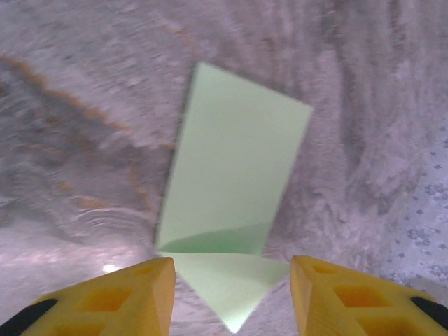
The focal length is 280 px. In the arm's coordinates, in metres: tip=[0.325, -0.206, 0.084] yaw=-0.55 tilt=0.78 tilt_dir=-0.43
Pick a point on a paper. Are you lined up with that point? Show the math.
Paper: pixel (243, 131)
Spot straight below the gripper: (140, 206)
Gap right in the picture ≈ 0.070 m
Gap up in the picture ≈ 0.027 m
Picture right, in the arm's axes = (cos(yaw), sin(yaw)) = (cos(-0.55), sin(-0.55)) = (0.853, -0.523)
Picture up, in the arm's axes = (-sin(yaw), cos(yaw)) = (0.523, 0.853)
Move = gap right · picture right + gap up · picture up = 0.070 · (0.853, -0.523) + 0.027 · (0.523, 0.853) = (0.074, -0.014) m
New position = tip + move = (0.325, -0.206) + (0.074, -0.014) = (0.399, -0.220) m
Length of the move = √(0.074² + (-0.014)²) = 0.075 m
Lined up (within 0.02 m)? 0.075 ≥ 0.02, so no
